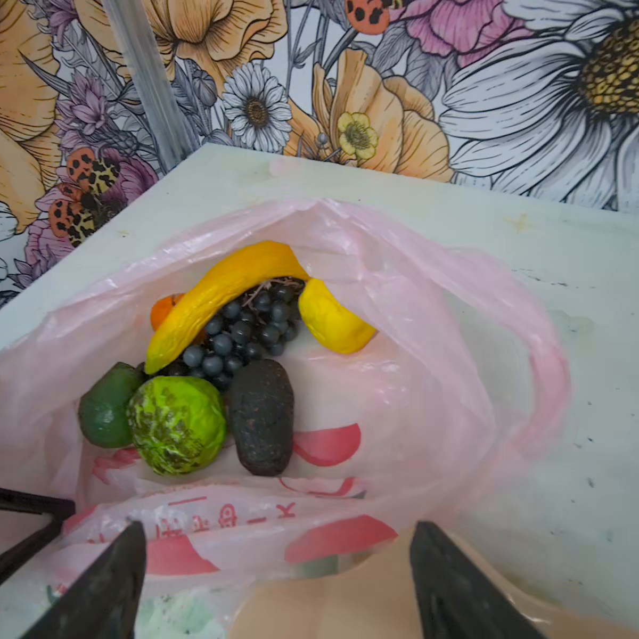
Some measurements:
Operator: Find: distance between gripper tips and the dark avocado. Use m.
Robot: 0.166
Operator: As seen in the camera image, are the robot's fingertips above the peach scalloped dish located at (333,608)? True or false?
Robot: true
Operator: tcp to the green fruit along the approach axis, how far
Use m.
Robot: 0.168
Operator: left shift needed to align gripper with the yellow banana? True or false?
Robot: true
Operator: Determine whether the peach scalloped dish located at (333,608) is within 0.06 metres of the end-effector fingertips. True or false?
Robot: false
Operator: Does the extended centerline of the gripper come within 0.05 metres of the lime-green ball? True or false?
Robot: false
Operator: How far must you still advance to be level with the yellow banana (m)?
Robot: 0.224
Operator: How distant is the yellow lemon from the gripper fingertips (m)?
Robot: 0.221
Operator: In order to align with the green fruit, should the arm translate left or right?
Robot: left
